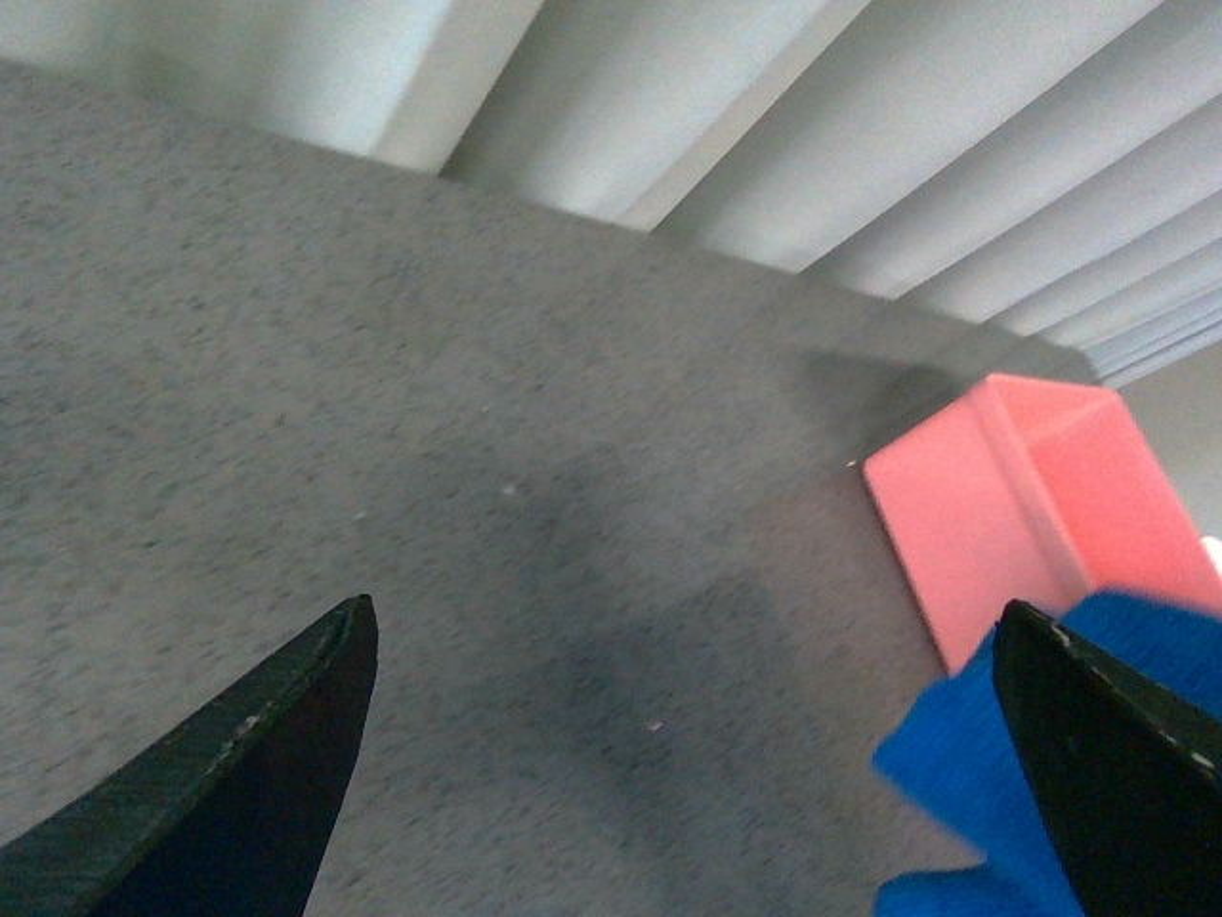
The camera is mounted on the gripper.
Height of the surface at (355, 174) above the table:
0.0 inches
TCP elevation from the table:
7.3 inches
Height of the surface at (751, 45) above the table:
5.6 inches
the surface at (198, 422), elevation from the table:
0.0 inches
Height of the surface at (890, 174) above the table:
4.4 inches
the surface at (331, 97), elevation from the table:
1.0 inches
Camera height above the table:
10.2 inches
